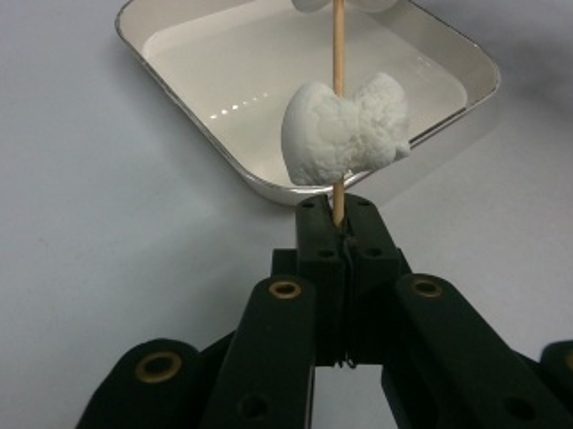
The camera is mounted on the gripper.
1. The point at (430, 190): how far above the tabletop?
The point at (430, 190) is 0.0cm above the tabletop.
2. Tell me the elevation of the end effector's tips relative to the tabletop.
The tool tip's height over the tabletop is 3.3cm.
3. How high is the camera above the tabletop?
The lens's height over the tabletop is 12.9cm.
